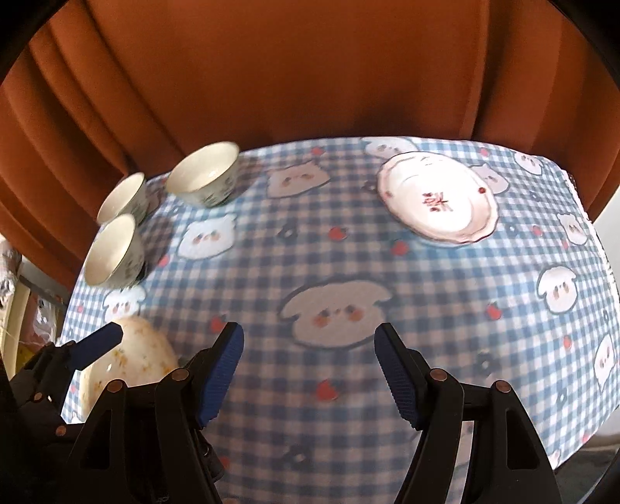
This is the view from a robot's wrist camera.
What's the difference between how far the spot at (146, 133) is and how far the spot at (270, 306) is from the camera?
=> about 78 millimetres
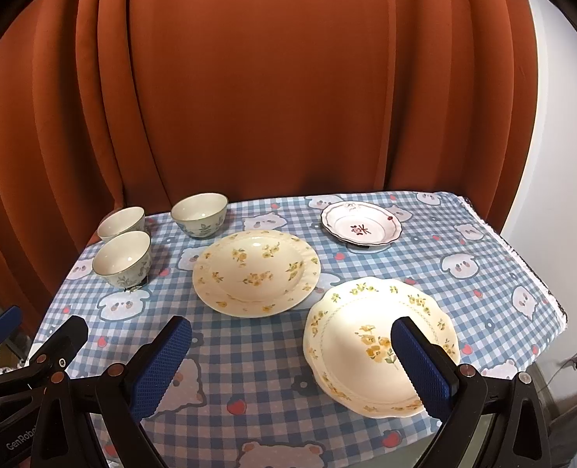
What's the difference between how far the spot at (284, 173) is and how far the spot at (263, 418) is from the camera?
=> about 396 millimetres
